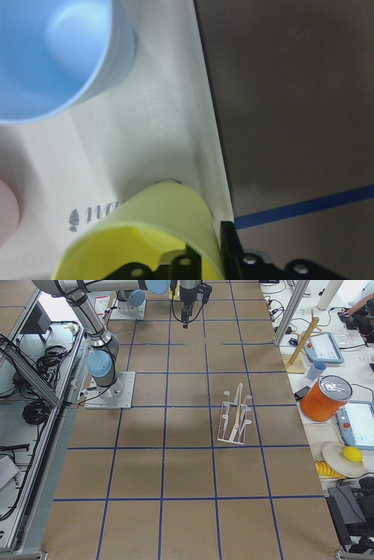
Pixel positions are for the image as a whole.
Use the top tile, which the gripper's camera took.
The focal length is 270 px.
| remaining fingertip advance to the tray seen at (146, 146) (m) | 0.030 |
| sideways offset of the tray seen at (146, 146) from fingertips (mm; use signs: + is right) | -42 |
